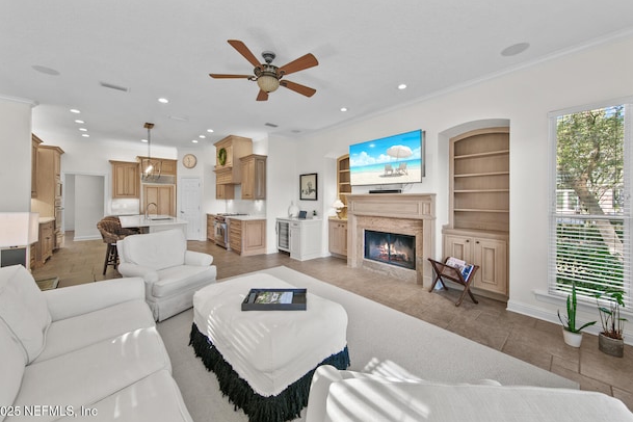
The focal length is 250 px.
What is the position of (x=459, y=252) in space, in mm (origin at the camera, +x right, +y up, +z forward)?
(2034, -581, 3611)

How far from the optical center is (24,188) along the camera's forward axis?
12.3ft

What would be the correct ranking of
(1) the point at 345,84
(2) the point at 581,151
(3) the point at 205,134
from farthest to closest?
(3) the point at 205,134 → (1) the point at 345,84 → (2) the point at 581,151

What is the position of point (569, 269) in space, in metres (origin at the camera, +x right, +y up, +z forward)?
(2.62, -0.61, 2.65)

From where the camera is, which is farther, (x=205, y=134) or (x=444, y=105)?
(x=205, y=134)

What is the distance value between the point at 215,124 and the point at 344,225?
11.2 feet

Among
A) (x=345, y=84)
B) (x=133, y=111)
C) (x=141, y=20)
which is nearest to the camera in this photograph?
(x=141, y=20)

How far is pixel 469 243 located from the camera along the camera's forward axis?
3.52 m

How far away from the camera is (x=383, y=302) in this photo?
3.24m

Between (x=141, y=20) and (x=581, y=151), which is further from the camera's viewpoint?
(x=581, y=151)

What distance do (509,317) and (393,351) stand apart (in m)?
1.65

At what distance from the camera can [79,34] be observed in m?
2.33

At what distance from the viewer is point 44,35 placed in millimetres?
2337

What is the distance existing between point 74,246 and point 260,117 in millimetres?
6168

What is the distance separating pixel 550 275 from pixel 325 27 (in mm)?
3427

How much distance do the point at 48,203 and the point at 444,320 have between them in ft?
26.0

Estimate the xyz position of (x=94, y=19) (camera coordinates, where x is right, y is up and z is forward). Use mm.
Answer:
(-1908, 1644, 2130)

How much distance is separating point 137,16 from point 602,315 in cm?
506

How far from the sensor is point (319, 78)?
3.22 meters

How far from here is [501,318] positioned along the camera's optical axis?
2.84m

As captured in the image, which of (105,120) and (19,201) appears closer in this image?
(19,201)

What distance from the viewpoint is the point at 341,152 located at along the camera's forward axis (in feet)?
17.4

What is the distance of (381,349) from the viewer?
2.22m
